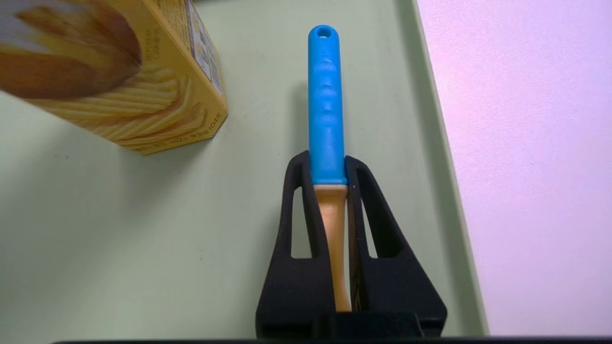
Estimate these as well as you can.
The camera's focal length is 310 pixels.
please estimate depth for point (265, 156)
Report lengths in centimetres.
Close to 16.1 centimetres.
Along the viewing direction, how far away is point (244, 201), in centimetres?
15.6 centimetres, roughly.
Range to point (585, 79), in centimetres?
Its depth is about 16.6 centimetres.
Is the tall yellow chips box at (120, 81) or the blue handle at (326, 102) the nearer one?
It looks like the tall yellow chips box is nearer.
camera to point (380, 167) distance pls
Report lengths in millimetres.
Roughly 157 millimetres.
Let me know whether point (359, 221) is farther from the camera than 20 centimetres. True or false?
False
